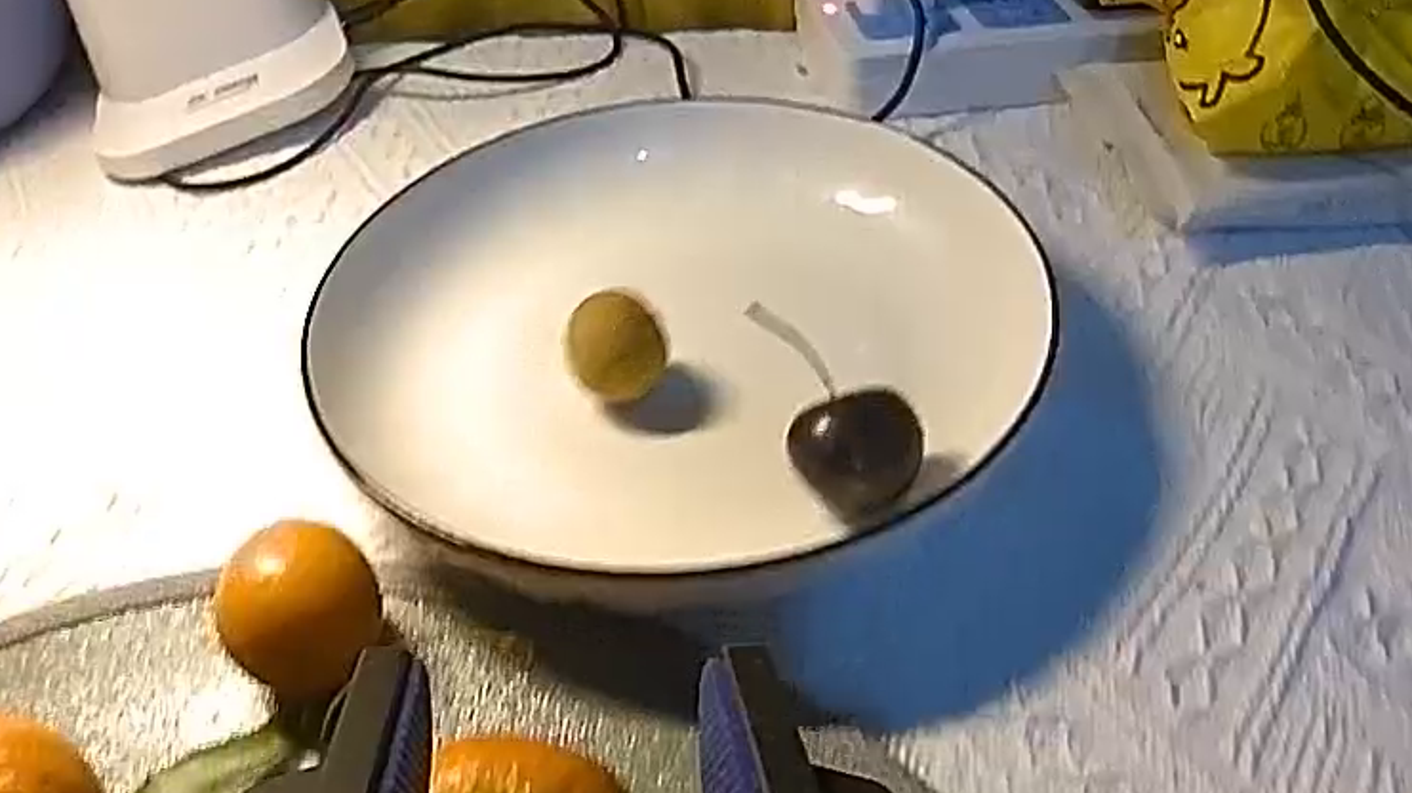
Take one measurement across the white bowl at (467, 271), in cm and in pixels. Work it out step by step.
Real span ≈ 17.1 cm
Edge pixels: (300, 354), (1054, 354)
Span in the image = 1054 − 300 = 754 px
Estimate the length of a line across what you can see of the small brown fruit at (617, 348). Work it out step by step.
Real span ≈ 2.7 cm
Edge pixels: (576, 307), (657, 388)
Span in the image = √((657 − 576)² + (388 − 307)²) = 115 px
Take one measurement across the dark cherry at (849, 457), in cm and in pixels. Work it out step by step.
Real span ≈ 2.6 cm
Edge pixels: (814, 490), (909, 402)
Span in the image = √((909 − 814)² + (490 − 402)²) = 129 px
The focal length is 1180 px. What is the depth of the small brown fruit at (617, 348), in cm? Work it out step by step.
Distance from the camera = focal length × real span ÷ span in the image = 1180 × 2.7 ÷ 115 = 27.7 cm
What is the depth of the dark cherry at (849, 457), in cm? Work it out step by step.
Distance from the camera = focal length × real span ÷ span in the image = 1180 × 2.6 ÷ 129 = 23.8 cm
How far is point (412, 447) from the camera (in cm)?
27.1
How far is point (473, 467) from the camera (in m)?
0.268
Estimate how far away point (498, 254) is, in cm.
32.2
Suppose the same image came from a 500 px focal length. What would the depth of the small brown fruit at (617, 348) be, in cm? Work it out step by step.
Distance from the camera = focal length × real span ÷ span in the image = 500 × 2.7 ÷ 115 = 11.7 cm
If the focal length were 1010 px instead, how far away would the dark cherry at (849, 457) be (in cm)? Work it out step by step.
Distance from the camera = focal length × real span ÷ span in the image = 1010 × 2.6 ÷ 129 = 20.4 cm
